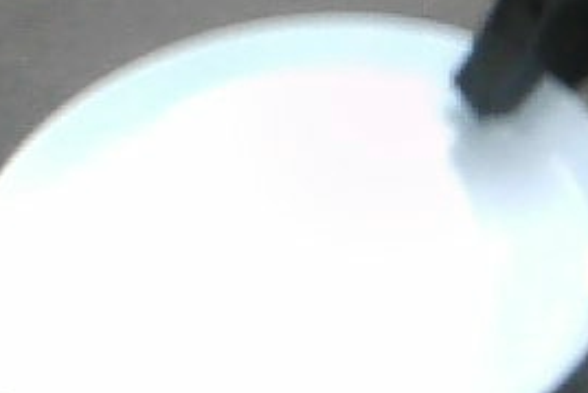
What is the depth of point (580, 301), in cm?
29.7
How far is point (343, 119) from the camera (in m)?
0.38
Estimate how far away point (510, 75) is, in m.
0.33
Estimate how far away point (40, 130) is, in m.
0.44
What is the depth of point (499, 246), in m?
0.32
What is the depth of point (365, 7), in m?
0.59
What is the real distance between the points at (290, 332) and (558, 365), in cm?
7.2
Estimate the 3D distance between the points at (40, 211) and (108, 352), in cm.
5.9
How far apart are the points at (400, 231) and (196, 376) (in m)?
0.08
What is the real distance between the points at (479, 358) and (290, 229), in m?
0.08
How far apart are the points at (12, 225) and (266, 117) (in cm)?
9.8
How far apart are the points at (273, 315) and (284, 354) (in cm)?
1.5
